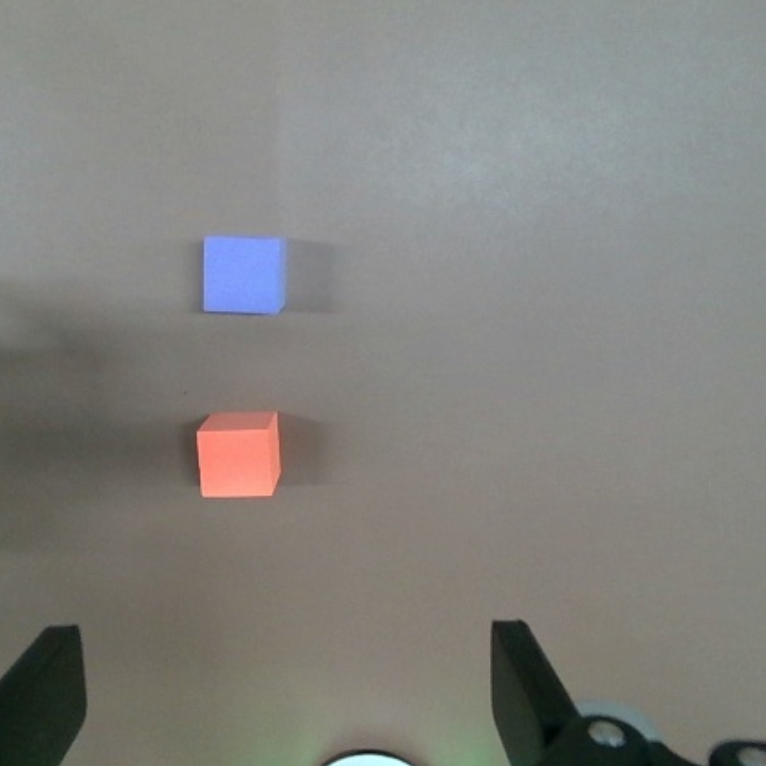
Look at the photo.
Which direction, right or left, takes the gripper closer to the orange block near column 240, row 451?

left

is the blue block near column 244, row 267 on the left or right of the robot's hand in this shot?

left

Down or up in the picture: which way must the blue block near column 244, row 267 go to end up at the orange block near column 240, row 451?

down

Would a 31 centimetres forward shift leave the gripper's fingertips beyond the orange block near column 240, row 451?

nope

